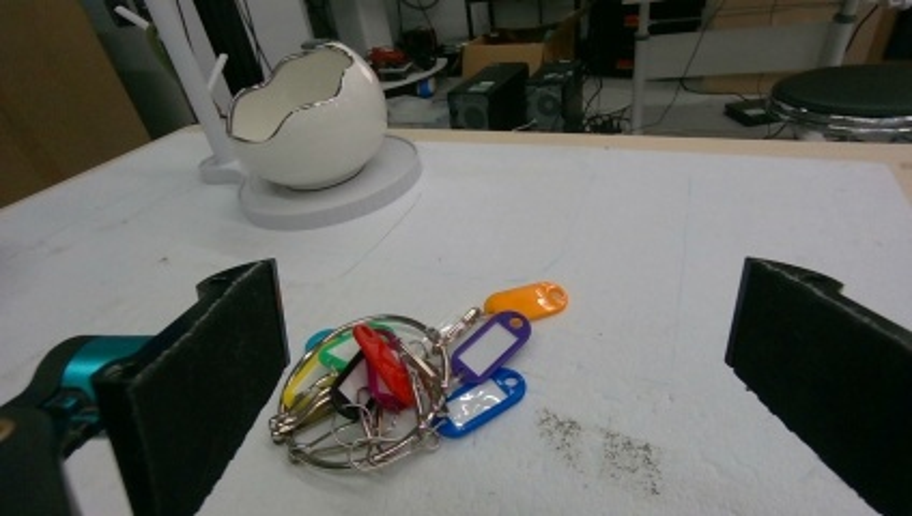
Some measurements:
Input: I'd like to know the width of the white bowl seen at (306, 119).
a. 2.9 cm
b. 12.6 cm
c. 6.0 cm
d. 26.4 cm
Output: b.
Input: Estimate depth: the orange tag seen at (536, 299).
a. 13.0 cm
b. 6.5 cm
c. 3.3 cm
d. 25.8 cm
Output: d.
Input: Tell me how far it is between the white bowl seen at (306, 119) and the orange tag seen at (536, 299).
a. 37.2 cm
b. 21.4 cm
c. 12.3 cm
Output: b.
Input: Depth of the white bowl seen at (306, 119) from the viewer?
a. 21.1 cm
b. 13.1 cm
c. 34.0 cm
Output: c.
